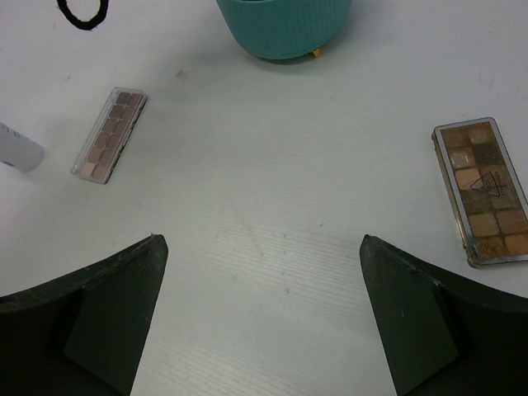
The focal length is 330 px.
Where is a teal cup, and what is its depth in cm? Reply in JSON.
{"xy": [283, 29], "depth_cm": 32.4}
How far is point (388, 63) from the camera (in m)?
0.348
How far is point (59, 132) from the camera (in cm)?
44.4
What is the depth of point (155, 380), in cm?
29.4
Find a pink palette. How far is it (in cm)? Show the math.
Location: (110, 147)
Opposite edges: (87, 179), (132, 89)
Apparent size = √((132 - 87)² + (179 - 89)²) = 101 px
Physical size ≈ 13.3 cm
Distance = focal length · physical size / apparent size = 330 · 13.3 / 101 = 43.5 cm
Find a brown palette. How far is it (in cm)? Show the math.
Location: (483, 191)
Opposite edges: (465, 121), (506, 262)
Apparent size = √((506 - 465)² + (262 - 121)²) = 147 px
Physical size ≈ 12.8 cm
Distance = focal length · physical size / apparent size = 330 · 12.8 / 147 = 28.7 cm
